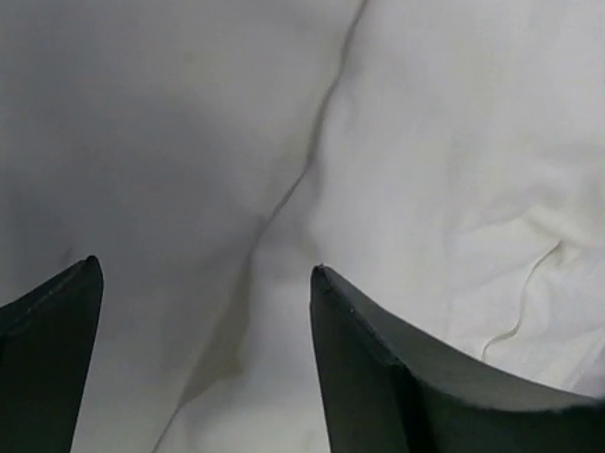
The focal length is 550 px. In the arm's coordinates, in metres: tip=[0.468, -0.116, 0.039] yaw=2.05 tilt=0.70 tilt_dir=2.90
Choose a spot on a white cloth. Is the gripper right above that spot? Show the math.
White cloth: at (43, 71)
Spot straight below the gripper: (171, 244)
Error right in the picture ≈ -0.033 m
Error up in the picture ≈ 0.053 m
Picture right, in the arm's axes = (cos(yaw), sin(yaw)) = (cos(2.05), sin(2.05)) = (-0.461, 0.887)
Picture up, in the arm's axes = (-sin(yaw), cos(yaw)) = (-0.887, -0.461)
Move = error right × picture right + error up × picture up = -0.033 × (-0.461, 0.887) + 0.053 × (-0.887, -0.461) = (-0.032, -0.054) m
Goal = tip + move = (0.468, -0.116) + (-0.032, -0.054) = (0.436, -0.170) m
Distance to move = √((-0.032)² + (-0.054)²) = 0.063 m
Lined up (within 0.02 m)? 0.063 ≥ 0.02, so no
